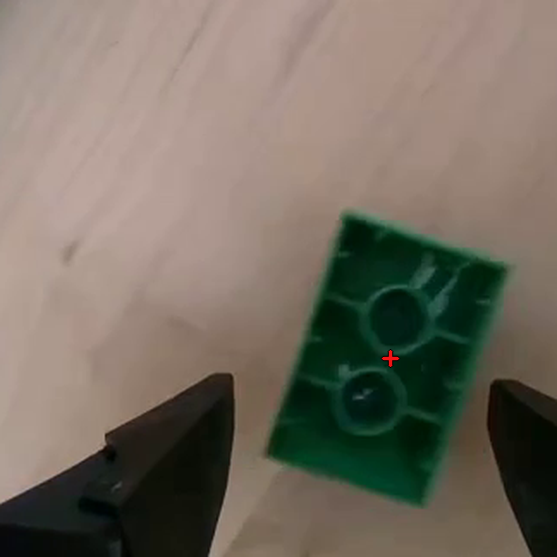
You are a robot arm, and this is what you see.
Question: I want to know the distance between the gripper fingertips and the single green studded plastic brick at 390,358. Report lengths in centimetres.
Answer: 1.3

